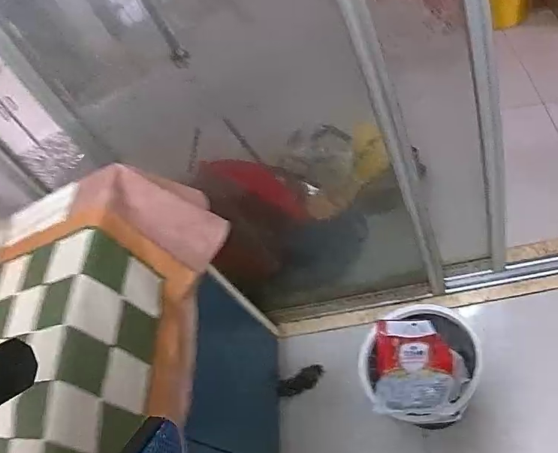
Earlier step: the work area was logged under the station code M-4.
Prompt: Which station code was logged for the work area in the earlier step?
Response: The work area was logged under station code M-4.

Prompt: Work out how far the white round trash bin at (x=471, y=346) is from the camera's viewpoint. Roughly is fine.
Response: 82 cm.

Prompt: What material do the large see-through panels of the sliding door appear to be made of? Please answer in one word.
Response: Glass

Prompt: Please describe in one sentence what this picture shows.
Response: The picture shows an indoor area with a green-and-white checked surface beside a sliding door with see-through panels, and a round white bin holding a red and white package on the floor.

